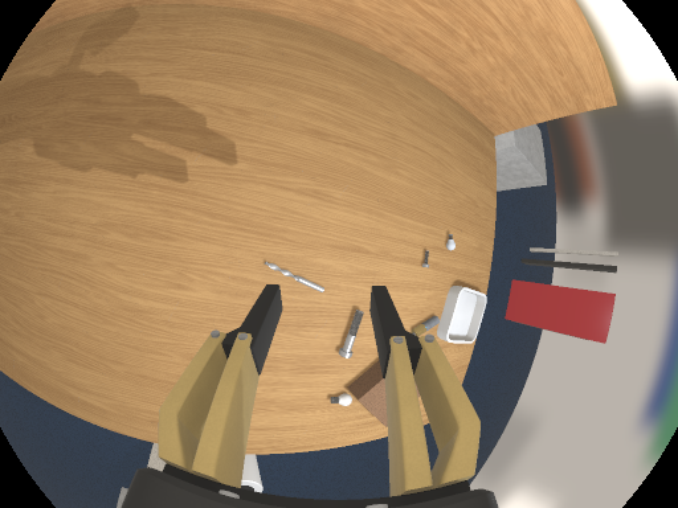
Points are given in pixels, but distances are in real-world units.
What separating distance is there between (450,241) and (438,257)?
45mm

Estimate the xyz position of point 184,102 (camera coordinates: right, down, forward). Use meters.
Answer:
(-0.258, -0.254, 0.279)

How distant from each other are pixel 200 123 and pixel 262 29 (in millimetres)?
259

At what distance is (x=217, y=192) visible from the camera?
1.048 feet

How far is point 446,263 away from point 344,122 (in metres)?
0.378

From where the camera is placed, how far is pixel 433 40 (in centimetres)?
33.4

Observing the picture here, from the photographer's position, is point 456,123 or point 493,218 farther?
point 493,218

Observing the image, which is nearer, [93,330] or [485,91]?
[93,330]

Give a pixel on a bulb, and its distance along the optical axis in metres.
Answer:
[342, 400], 0.398 metres

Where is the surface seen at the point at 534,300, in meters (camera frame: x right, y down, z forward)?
(2.160, 0.520, 1.958)

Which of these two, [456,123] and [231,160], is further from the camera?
[456,123]

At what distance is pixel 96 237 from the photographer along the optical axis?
0.236m

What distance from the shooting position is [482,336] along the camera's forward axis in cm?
208.7

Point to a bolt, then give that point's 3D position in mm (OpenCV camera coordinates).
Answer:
(351,335), at (22, 143, 400)

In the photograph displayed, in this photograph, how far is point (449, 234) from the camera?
49.3 cm

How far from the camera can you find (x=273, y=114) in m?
0.343

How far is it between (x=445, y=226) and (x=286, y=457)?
75.41 inches

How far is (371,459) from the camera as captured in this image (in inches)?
64.12

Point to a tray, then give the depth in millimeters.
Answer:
(464, 315), 547 millimeters

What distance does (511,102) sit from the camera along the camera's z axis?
0.429m

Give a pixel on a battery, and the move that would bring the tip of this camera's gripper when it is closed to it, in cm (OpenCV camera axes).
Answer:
(425,326), offset (19.6, 12.5, 31.5)
